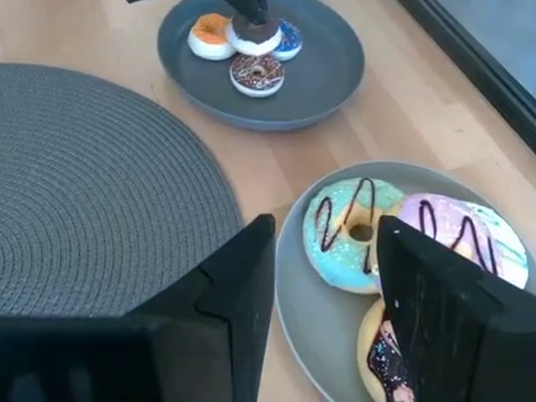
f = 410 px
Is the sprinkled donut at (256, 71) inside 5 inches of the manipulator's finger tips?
No.
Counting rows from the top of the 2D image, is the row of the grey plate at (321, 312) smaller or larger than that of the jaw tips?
Larger.
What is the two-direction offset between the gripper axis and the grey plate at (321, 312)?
Right by 0.3 inches, down by 5.0 inches.
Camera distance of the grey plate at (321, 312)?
About 10.7 inches.
